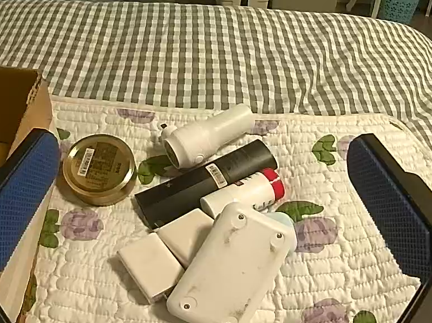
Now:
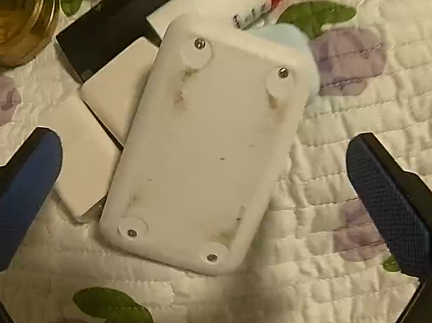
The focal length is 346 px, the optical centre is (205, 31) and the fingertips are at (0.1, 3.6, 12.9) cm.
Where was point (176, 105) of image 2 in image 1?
[225, 244]
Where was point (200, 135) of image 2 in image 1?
[234, 260]
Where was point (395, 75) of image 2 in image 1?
[341, 244]
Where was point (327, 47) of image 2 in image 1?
[304, 227]
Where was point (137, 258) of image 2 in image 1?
out of view
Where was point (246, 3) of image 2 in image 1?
[261, 198]
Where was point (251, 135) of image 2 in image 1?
[259, 263]
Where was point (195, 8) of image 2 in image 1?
[232, 197]
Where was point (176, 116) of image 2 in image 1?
[224, 250]
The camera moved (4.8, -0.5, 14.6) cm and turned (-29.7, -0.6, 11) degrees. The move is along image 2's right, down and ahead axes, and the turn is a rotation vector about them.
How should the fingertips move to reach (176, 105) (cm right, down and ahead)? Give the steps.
Match in image 1: (225, 244)
Lens distortion: too large to triangulate
Depth by eye ≈ 13.6 cm
Right of the camera = (x − centre x) × depth ÷ focal length = (176 − 205) × 13.6 ÷ 346 = -1.1 cm
Down from the camera = (y − centre y) × depth ÷ focal length = (105 − 31) × 13.6 ÷ 346 = 2.9 cm
From the fingertips = (right, down, depth) − fingertips = (-1.1, 2.9, 13.6) − (0.1, 3.6, 12.9) = (-1.2, -0.7, 0.7) cm
Between the fingers? maybe
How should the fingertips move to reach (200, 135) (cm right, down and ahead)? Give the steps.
Match in image 1: (234, 260)
Lens distortion: too large to triangulate
Depth by eye ≈ 13.5 cm
Right of the camera = (x − centre x) × depth ÷ focal length = (200 − 205) × 13.5 ÷ 346 = -0.2 cm
Down from the camera = (y − centre y) × depth ÷ focal length = (135 − 31) × 13.5 ÷ 346 = 4.1 cm
From the fingertips = (right, down, depth) − fingertips = (-0.2, 4.1, 13.5) − (0.1, 3.6, 12.9) = (-0.3, 0.5, 0.6) cm
Between the fingers? yes
